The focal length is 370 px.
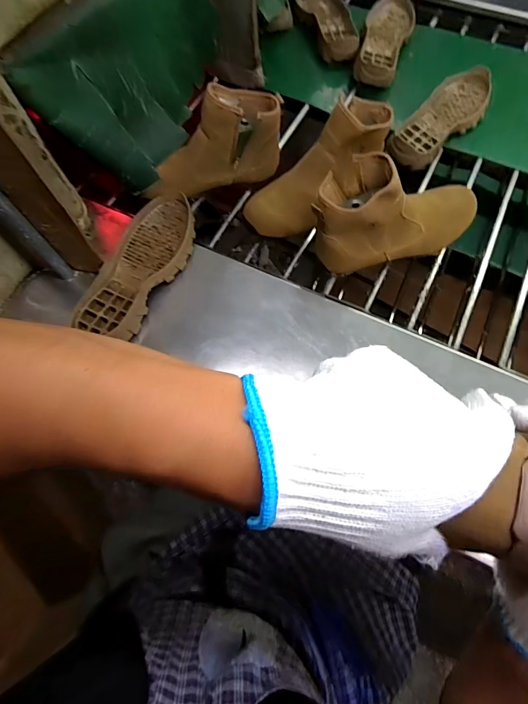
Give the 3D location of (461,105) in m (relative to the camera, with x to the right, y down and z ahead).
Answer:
(0.382, -0.476, 0.694)

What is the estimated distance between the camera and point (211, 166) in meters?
0.596

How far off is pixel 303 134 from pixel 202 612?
2.621 ft

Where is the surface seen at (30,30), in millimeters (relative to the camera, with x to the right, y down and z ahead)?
(-275, -380, 432)

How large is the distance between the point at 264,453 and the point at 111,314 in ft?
1.401

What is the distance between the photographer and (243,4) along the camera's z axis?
60.7cm

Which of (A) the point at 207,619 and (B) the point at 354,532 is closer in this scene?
(B) the point at 354,532

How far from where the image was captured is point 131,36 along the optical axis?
1.743ft

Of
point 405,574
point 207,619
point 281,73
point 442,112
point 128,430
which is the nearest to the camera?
point 128,430

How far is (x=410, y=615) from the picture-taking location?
525mm

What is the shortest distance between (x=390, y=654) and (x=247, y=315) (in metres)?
0.491

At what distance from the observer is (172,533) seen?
1.740 ft

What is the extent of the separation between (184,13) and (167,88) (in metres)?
0.118

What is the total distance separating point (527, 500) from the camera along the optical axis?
7.90 inches

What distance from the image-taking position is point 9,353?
0.613ft

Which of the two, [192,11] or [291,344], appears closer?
[291,344]

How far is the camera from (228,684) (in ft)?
0.868

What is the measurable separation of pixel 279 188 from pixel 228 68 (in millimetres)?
361

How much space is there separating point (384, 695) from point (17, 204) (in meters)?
0.734

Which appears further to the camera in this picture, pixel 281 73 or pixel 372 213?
pixel 281 73

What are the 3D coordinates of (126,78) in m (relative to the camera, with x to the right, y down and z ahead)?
(-0.206, -0.413, 0.551)

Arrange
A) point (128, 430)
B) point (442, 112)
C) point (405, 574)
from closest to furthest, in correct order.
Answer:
point (128, 430), point (405, 574), point (442, 112)

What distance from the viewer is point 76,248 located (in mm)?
510
